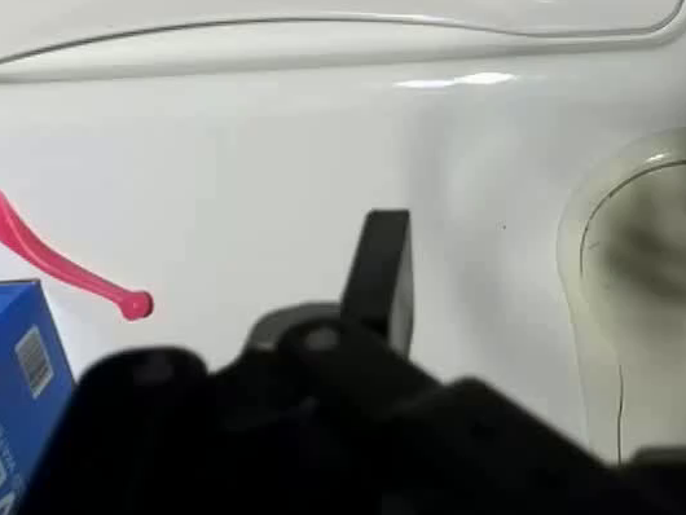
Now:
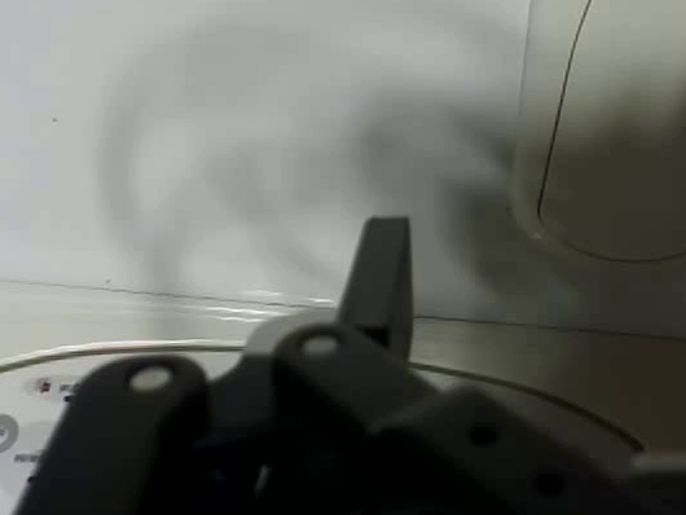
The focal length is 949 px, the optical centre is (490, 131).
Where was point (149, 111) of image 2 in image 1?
hidden
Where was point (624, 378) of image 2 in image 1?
out of view
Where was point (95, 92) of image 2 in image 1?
hidden
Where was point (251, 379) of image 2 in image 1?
on the gripper
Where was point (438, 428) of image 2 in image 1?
on the gripper
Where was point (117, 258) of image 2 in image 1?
out of view
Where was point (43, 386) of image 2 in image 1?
out of view
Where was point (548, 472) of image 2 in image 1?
on the gripper
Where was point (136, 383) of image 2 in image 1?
on the gripper
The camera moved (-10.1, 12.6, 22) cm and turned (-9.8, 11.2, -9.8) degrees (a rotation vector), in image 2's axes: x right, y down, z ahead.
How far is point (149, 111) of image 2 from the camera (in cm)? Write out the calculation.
Same point in image 1: hidden, so can't triangulate
Depth by eye ≈ 44.4 cm
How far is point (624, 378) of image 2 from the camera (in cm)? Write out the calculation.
Same point in image 1: out of view, so can't triangulate
Depth by eye ≈ 51.3 cm
